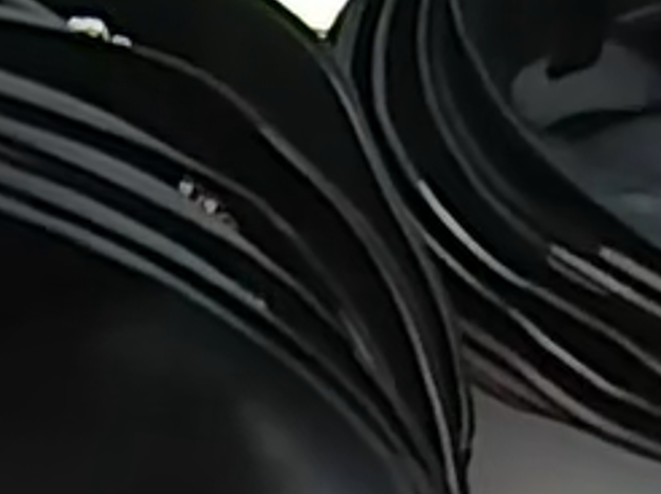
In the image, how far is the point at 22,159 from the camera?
1.300 feet

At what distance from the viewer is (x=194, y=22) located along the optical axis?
460 mm

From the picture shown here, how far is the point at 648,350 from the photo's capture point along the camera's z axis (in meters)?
0.400

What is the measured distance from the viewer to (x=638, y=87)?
0.561 m

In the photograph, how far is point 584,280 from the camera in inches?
16.00

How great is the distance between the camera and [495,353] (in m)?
0.417

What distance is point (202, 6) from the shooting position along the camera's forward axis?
460 millimetres
